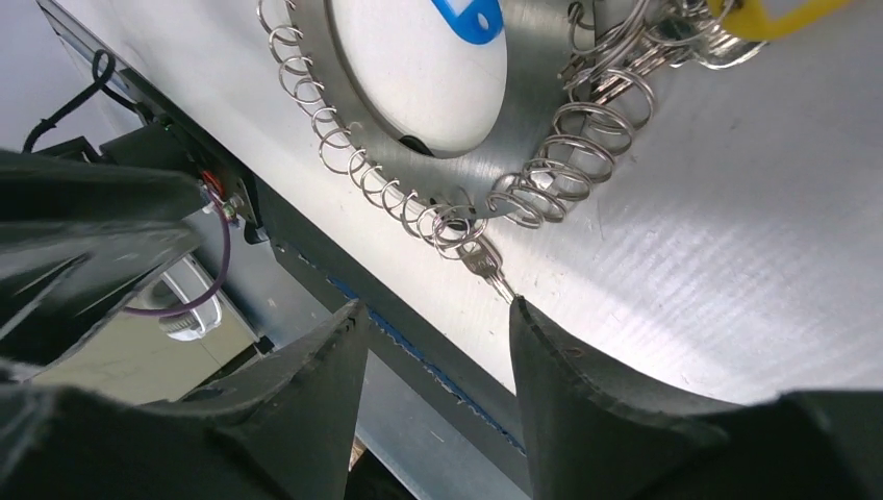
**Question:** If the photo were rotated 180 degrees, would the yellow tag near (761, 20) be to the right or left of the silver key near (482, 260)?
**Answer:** Left.

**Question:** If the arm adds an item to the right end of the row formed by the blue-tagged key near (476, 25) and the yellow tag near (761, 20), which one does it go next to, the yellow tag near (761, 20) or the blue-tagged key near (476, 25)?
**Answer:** The yellow tag.

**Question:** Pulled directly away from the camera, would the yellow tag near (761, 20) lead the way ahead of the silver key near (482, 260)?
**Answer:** No.

